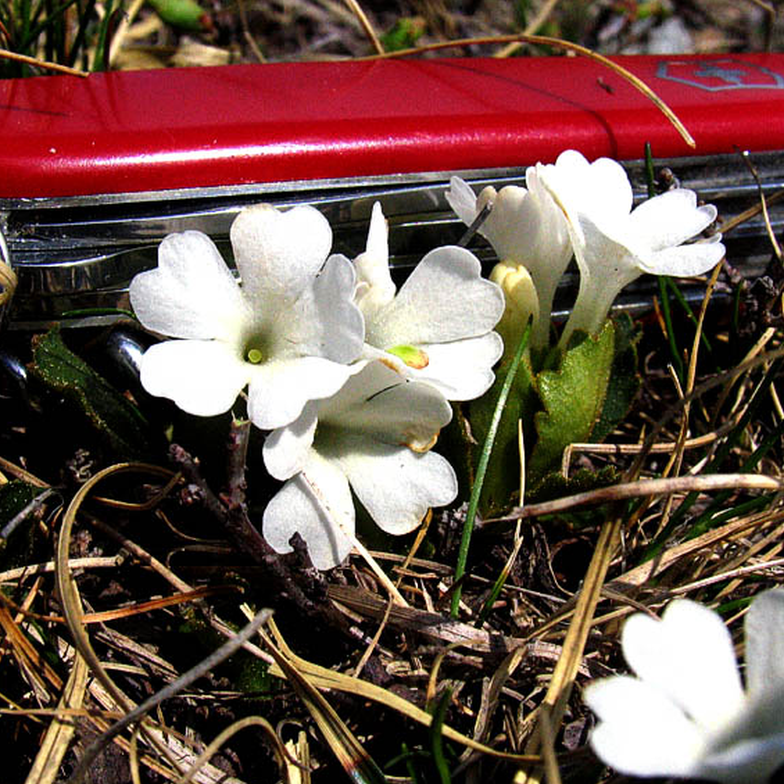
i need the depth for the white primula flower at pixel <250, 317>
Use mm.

about 99 mm

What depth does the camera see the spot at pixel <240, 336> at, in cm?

about 10.0 cm

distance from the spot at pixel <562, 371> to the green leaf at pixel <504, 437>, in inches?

about 0.3 in

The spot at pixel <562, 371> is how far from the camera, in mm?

about 108 mm

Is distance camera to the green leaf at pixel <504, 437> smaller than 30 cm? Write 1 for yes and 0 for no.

1

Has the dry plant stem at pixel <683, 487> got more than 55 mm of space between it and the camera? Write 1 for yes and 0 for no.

1

